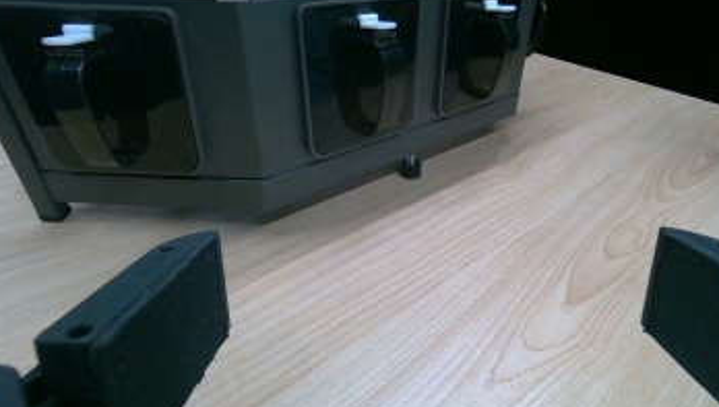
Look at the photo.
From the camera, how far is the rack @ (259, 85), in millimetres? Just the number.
190

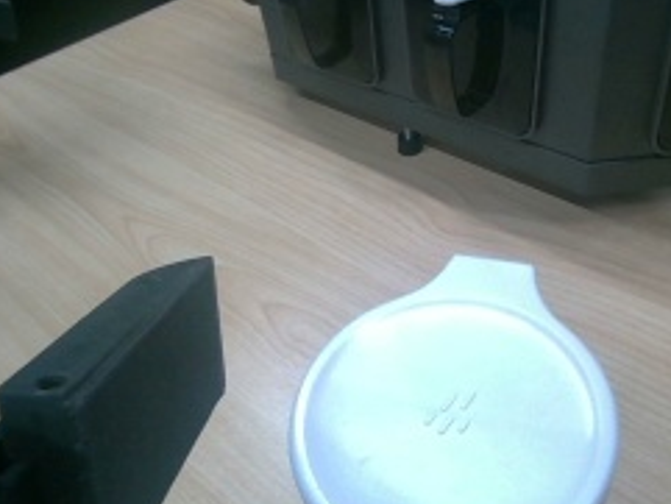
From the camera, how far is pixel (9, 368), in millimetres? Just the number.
356

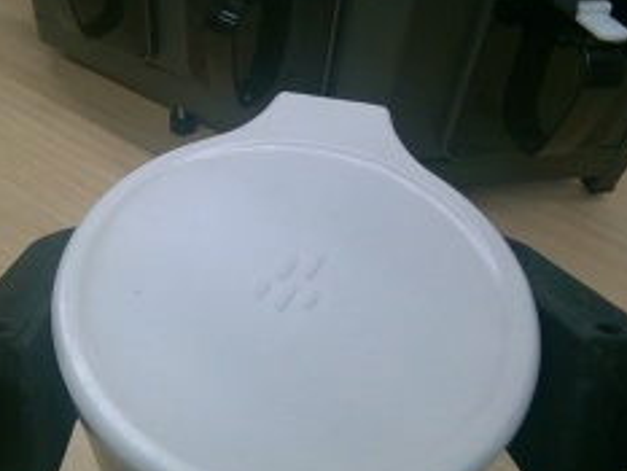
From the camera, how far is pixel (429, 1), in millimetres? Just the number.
257

